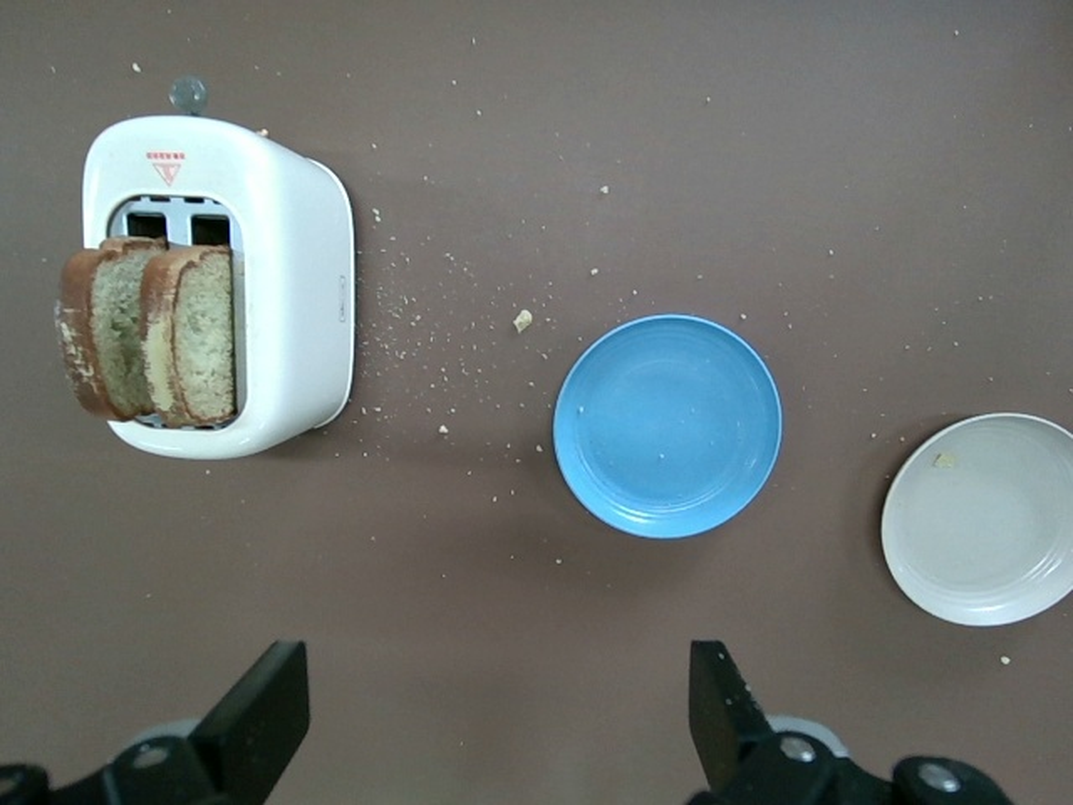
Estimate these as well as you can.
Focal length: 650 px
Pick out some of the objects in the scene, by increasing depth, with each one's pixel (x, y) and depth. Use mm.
- bread slice: [98, 307]; 359 mm
- bread slice: [186, 294]; 367 mm
- white toaster: [287, 222]; 426 mm
- blue plate: [668, 426]; 582 mm
- white plate: [978, 524]; 588 mm

